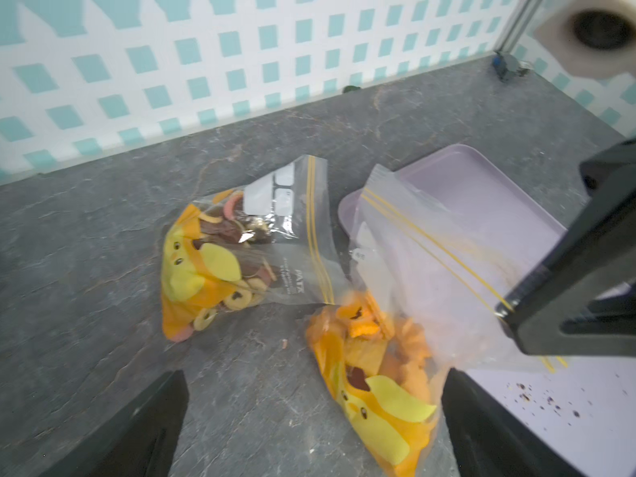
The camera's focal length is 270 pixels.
* **L/R of the ziploc bag near (248, 243) w.r.t. gripper:** left
* **the lilac rectangular tray near (622, 399) left or right of hand:** right
* **approach-axis distance from the gripper tips to the lilac rectangular tray near (622, 399):** 11.5 cm
